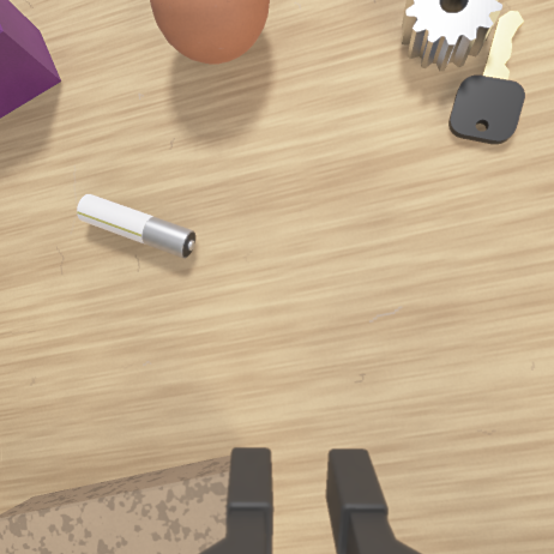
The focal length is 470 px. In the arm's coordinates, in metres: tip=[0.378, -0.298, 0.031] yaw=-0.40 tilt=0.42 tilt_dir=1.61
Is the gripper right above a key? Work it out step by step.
Key: at (491, 92)
Where the gripper would land: (314, 427)
Offset right in the picture ≈ 0.058 m
Offset up in the picture ≈ 0.110 m
Picture right, in the arm's axes = (cos(yaw), sin(yaw)) = (cos(-0.40), sin(-0.40)) = (0.921, -0.389)
Picture up, in the arm's axes = (-sin(yaw), cos(yaw)) = (0.389, 0.921)
Move = offset right · picture right + offset up · picture up = 0.058 · (0.921, -0.389) + 0.110 · (0.389, 0.921) = (0.096, 0.079) m
Goal = tip + move = (0.378, -0.298) + (0.096, 0.079) = (0.474, -0.219) m
Length of the move = √(0.096² + 0.079²) = 0.124 m
Lined up (within 0.02 m)? 0.124 ≥ 0.02, so no
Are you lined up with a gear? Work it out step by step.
Gear: at (446, 30)
Where the gripper would land: (314, 427)
Offset right in the picture ≈ 0.042 m
Offset up in the picture ≈ 0.125 m
Picture right, in the arm's axes = (cos(yaw), sin(yaw)) = (cos(-0.40), sin(-0.40)) = (0.921, -0.389)
Picture up, in the arm's axes = (-sin(yaw), cos(yaw)) = (0.389, 0.921)
Move = offset right · picture right + offset up · picture up = 0.042 · (0.921, -0.389) + 0.125 · (0.389, 0.921) = (0.087, 0.099) m
Goal = tip + move = (0.378, -0.298) + (0.087, 0.099) = (0.465, -0.199) m
Length of the move = √(0.087² + 0.099²) = 0.132 m
Lined up (within 0.02 m)? 0.132 ≥ 0.02, so no
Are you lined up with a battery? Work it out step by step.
Battery: at (137, 226)
Where the gripper would land: (314, 427)
Offset right in the picture ≈ -0.061 m
Offset up in the picture ≈ 0.069 m
Picture right, in the arm's axes = (cos(yaw), sin(yaw)) = (cos(-0.40), sin(-0.40)) = (0.921, -0.389)
Picture up, in the arm's axes = (-sin(yaw), cos(yaw)) = (0.389, 0.921)
Move = offset right · picture right + offset up · picture up = -0.061 · (0.921, -0.389) + 0.069 · (0.389, 0.921) = (-0.029, 0.087) m
Goal = tip + move = (0.378, -0.298) + (-0.029, 0.087) = (0.349, -0.211) m
Length of the move = √((-0.029)² + 0.087²) = 0.092 m
Lined up (within 0.02 m)? 0.092 ≥ 0.02, so no
